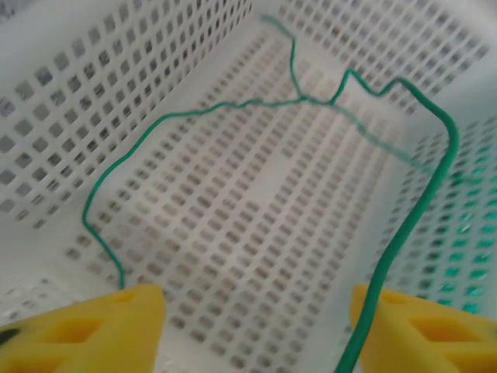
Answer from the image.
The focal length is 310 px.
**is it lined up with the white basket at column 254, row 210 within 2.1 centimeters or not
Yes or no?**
No

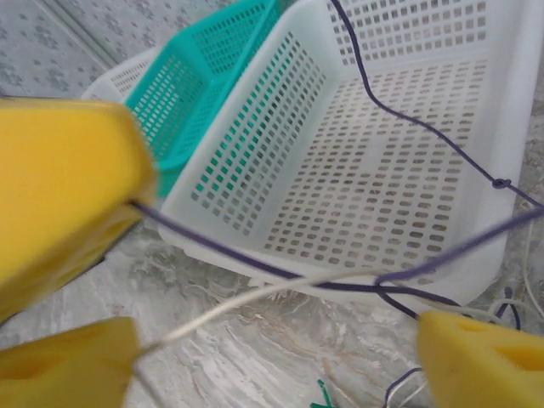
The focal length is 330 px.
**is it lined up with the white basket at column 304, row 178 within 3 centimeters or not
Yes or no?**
No

